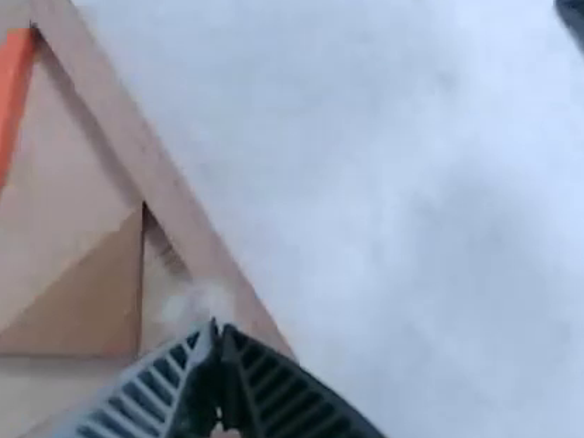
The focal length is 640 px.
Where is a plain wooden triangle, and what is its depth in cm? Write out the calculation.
Location: (83, 316)
Opposite edges: (59, 277), (130, 355)
Apparent size = √((130 − 59)² + (355 − 277)²) = 105 px
True size ≈ 2.3 cm
Depth = focal length × true size ÷ apparent size = 640 × 2.3 ÷ 105 = 14.0 cm
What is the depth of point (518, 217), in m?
0.144
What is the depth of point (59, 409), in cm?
13.9
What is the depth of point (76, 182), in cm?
13.8
